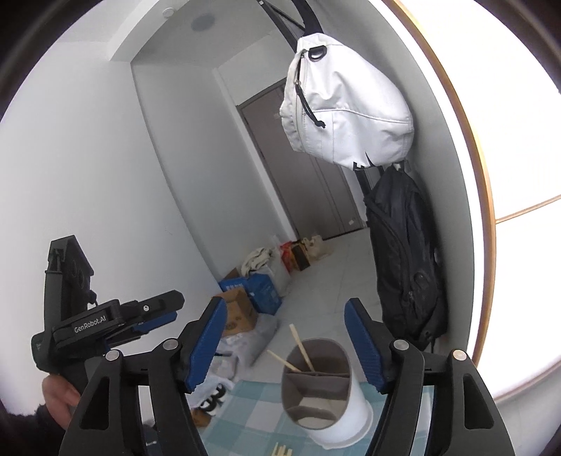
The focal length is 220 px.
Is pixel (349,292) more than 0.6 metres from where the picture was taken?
Yes.
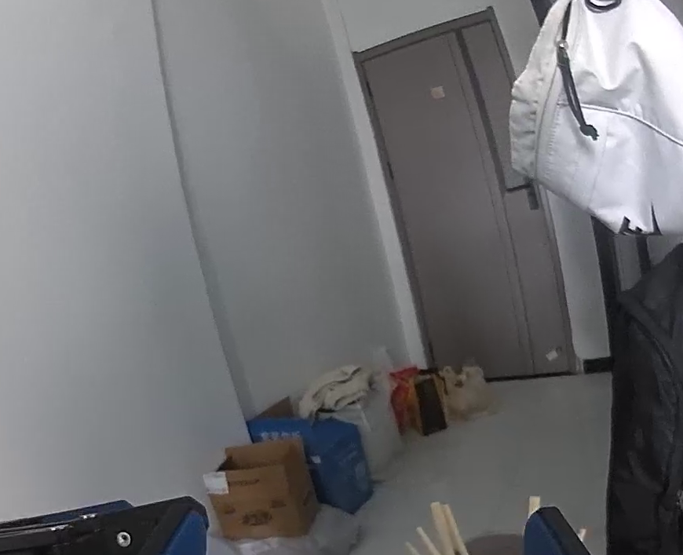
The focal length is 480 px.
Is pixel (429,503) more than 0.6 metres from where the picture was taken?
Yes.
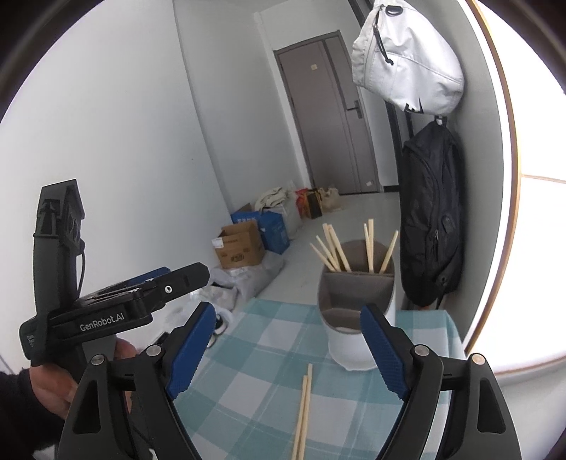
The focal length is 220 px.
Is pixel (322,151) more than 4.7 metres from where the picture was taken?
No.
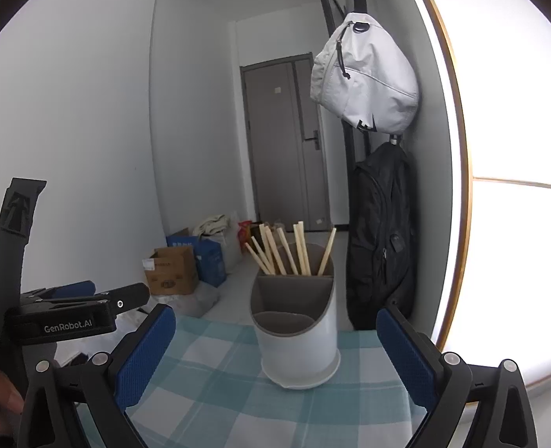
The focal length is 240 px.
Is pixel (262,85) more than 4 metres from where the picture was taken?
No.
